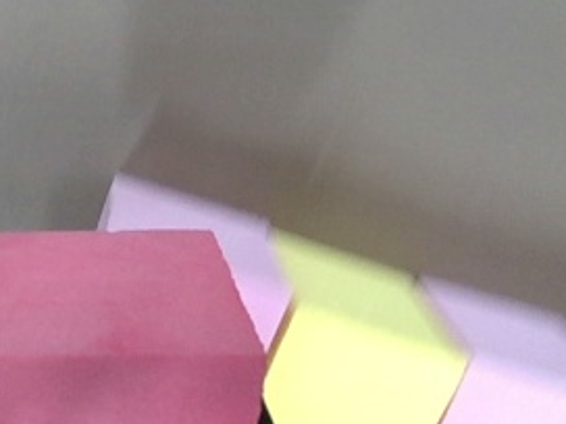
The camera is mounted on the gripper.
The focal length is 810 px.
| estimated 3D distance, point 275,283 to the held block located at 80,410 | 14 centimeters |
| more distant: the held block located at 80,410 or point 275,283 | point 275,283 |
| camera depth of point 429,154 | 32 centimeters |
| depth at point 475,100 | 31 centimeters |
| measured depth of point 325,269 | 30 centimeters |
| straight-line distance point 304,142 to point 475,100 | 6 centimeters |
